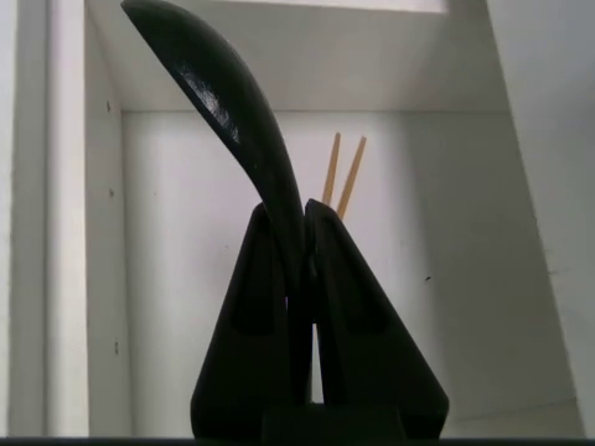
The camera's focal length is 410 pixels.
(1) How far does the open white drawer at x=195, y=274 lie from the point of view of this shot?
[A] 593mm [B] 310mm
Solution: B
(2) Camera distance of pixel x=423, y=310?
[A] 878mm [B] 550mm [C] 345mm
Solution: C
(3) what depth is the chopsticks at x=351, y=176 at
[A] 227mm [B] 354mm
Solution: B
